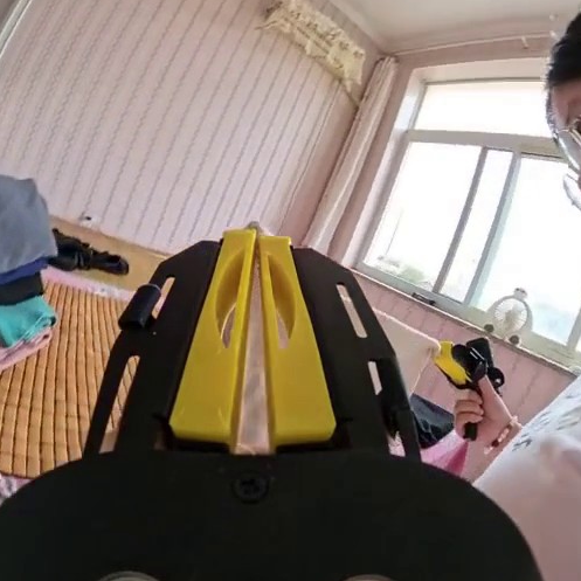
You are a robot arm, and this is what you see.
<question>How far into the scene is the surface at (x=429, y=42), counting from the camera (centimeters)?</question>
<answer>227.7 centimeters</answer>
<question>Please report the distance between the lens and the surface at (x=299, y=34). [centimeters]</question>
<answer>206.4 centimeters</answer>
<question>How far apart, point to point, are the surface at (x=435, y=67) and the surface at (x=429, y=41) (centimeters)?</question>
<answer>28.1 centimeters</answer>
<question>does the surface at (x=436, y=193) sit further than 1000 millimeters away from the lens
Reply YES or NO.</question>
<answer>YES</answer>
